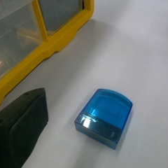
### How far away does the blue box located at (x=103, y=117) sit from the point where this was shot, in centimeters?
Looks like 16.5 centimeters.

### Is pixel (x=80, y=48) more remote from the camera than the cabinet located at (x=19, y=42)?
Yes.

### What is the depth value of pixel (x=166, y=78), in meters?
Pixel (x=166, y=78) sits about 0.224 meters away.

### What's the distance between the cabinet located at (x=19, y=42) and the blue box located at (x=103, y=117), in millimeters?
Around 146 millimeters.

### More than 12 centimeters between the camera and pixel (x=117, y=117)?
Yes.

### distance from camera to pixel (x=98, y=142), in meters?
Depth: 0.171 meters.

